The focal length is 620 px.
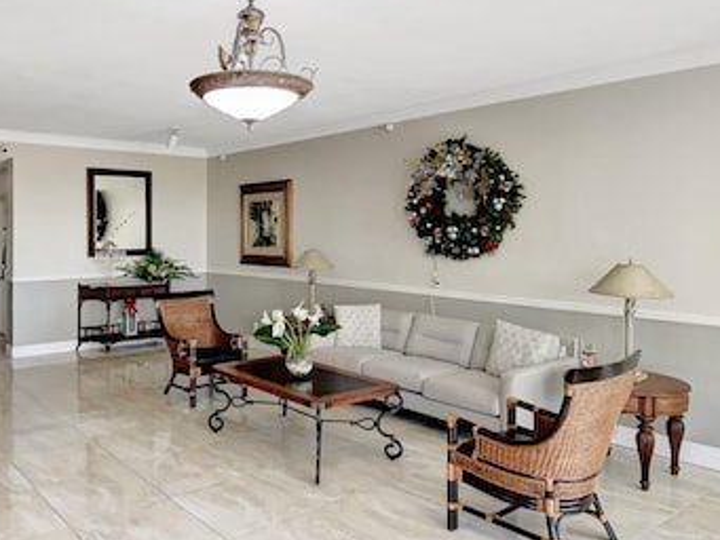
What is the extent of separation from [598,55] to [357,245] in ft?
9.47

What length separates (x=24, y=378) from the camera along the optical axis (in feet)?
19.1

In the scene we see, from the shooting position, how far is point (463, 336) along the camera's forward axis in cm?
539

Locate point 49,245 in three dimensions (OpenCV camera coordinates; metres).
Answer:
(-3.78, -0.29, 6.99)

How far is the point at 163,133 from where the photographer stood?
23.1 feet

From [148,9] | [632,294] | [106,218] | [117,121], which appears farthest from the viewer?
[106,218]

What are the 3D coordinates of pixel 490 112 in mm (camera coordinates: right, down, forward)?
(1057, -1344, 5548)

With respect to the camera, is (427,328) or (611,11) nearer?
(611,11)

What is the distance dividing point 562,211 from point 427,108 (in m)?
1.57

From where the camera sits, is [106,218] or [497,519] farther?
[106,218]

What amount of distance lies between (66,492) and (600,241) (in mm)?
4062

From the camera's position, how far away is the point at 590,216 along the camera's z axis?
5.04m

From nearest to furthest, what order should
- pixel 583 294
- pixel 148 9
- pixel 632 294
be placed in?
pixel 148 9
pixel 632 294
pixel 583 294

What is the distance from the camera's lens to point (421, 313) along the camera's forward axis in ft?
19.8

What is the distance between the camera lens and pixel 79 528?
300 centimetres

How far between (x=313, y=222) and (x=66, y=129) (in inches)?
119

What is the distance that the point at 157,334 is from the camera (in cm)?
779

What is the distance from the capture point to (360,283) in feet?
21.7

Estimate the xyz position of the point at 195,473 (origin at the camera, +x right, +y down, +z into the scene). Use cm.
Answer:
(-105, 128, 382)

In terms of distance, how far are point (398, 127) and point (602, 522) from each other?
155 inches

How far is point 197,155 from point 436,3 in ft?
18.6

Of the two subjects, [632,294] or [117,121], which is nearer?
[632,294]

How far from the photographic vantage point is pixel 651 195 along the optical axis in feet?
15.6
